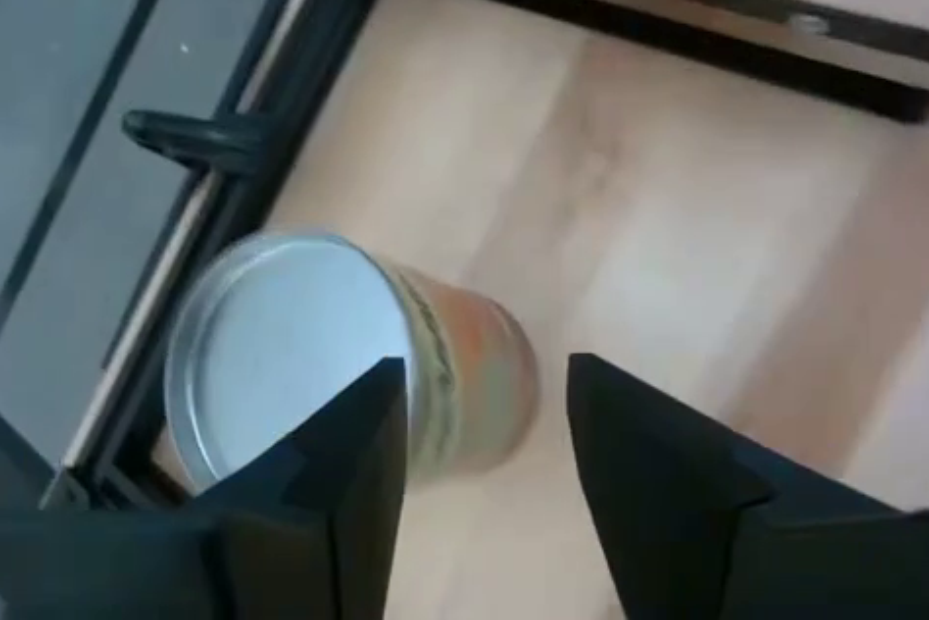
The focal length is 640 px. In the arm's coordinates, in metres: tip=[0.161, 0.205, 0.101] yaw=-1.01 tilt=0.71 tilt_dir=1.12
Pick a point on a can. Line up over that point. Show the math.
Can: pixel (298, 309)
Spot straight below the gripper: (603, 403)
Error right in the image ≈ -0.055 m
Error up in the image ≈ 0.021 m
Image right, in the arm's axes = (cos(yaw), sin(yaw)) = (cos(-1.01), sin(-1.01)) = (0.532, -0.847)
Image up, in the arm's axes = (-sin(yaw), cos(yaw)) = (0.847, 0.532)
Move = error right × image right + error up × image up = -0.055 × (0.532, -0.847) + 0.021 × (0.847, 0.532) = (-0.011, 0.058) m
Goal = tip + move = (0.161, 0.205) + (-0.011, 0.058) = (0.150, 0.263) m
Length of the move = √((-0.011)² + 0.058²) = 0.059 m
Lined up before the move (within 0.02 m)? 0.059 ≥ 0.02, so no
